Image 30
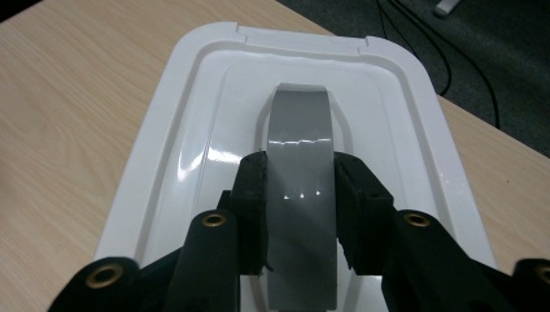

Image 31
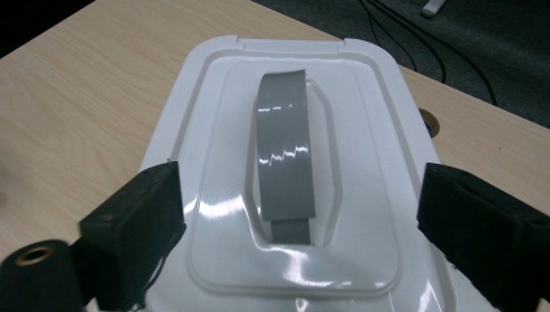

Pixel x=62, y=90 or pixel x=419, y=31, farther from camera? pixel x=419, y=31
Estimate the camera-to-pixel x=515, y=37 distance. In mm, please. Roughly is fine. 1375 mm
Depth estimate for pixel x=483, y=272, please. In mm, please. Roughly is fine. 70 mm
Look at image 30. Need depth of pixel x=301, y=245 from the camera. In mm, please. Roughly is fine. 94 mm
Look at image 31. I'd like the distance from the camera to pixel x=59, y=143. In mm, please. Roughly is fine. 347 mm
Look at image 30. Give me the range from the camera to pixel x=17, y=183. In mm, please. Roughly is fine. 296 mm
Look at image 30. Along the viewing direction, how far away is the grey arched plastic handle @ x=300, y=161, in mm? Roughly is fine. 97 mm
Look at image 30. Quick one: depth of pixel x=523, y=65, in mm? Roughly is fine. 1291 mm
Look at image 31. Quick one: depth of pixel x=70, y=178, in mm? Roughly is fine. 325 mm
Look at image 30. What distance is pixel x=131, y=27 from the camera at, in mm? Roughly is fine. 398 mm
